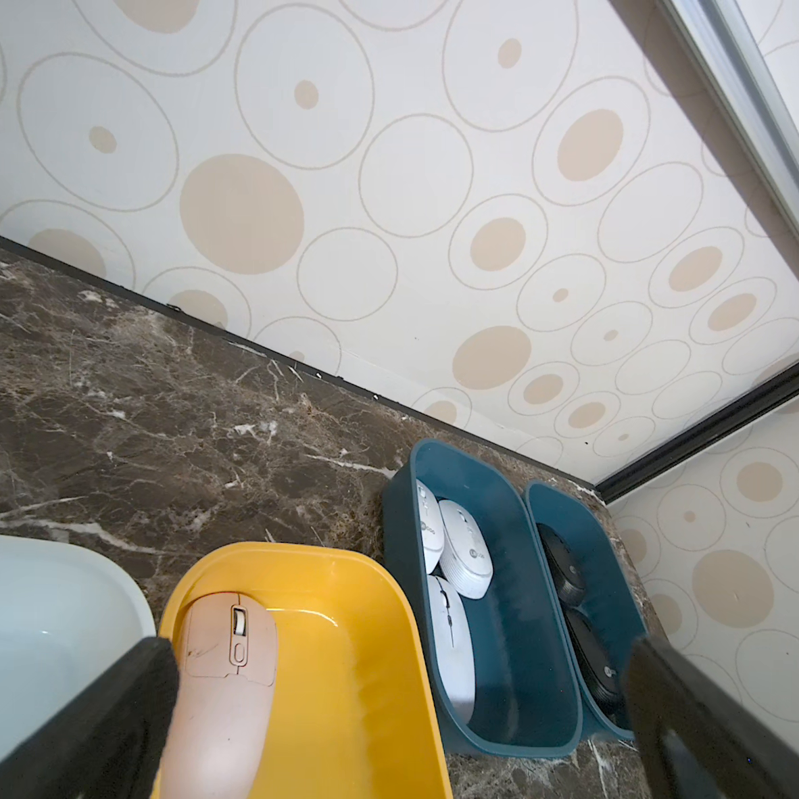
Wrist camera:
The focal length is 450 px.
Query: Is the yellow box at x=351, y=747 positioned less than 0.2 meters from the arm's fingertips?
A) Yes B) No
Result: B
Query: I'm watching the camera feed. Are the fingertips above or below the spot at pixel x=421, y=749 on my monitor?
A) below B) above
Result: B
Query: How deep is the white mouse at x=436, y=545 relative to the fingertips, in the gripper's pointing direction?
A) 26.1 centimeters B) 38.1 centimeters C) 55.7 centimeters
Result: A
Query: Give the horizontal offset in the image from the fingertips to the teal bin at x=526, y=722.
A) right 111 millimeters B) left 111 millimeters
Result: A
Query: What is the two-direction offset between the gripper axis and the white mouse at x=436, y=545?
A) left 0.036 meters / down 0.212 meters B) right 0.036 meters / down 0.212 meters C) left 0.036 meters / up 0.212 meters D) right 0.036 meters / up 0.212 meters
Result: B
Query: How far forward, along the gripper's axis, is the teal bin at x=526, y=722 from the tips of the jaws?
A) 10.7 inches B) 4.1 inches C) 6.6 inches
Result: C
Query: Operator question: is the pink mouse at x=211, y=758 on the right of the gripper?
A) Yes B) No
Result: B
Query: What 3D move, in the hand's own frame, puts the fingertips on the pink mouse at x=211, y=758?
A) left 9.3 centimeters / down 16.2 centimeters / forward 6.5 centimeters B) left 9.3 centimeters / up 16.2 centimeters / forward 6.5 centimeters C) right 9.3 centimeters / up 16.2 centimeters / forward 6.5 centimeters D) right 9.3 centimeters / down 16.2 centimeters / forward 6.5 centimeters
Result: A
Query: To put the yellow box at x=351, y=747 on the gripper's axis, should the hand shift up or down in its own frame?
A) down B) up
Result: A
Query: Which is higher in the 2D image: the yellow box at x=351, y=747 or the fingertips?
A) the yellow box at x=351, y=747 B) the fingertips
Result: B
